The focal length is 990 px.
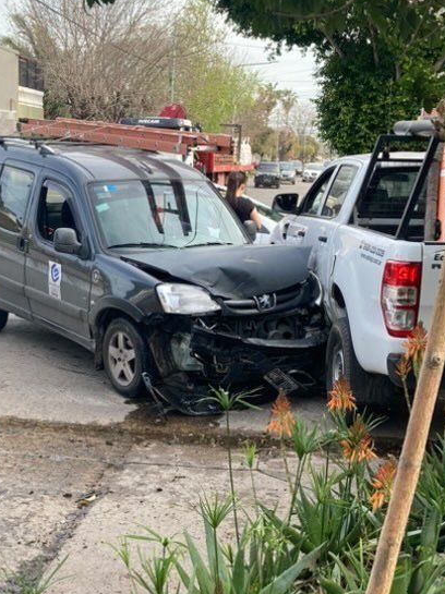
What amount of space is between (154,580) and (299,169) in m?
73.3

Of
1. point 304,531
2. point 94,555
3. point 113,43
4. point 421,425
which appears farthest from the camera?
point 113,43

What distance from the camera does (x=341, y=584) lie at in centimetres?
338

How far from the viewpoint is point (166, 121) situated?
2321 cm

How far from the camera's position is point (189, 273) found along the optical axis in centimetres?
746

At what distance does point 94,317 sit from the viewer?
7.89 metres

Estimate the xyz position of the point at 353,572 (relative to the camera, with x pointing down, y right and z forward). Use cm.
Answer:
(97, 46, 341)

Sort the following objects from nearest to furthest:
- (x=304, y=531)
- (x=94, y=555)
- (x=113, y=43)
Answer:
(x=304, y=531) → (x=94, y=555) → (x=113, y=43)

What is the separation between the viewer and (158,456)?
254 inches

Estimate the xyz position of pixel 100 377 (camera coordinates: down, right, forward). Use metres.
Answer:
(0.70, -1.05, 8.47)

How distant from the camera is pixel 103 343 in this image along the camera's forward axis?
7.94 metres

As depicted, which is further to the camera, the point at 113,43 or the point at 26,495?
the point at 113,43

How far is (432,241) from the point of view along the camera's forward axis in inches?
250

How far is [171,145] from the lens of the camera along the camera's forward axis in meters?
21.3

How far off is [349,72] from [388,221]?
968 cm

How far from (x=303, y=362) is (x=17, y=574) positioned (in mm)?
3557

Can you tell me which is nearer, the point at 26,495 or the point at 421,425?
the point at 421,425

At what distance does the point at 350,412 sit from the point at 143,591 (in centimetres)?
319

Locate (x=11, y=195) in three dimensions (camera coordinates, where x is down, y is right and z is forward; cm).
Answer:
(-97, -203, 952)

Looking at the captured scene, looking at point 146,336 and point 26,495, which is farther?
point 146,336

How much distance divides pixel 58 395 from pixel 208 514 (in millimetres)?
4682

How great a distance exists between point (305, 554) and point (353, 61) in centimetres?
1438

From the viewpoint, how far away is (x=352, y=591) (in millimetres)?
3087
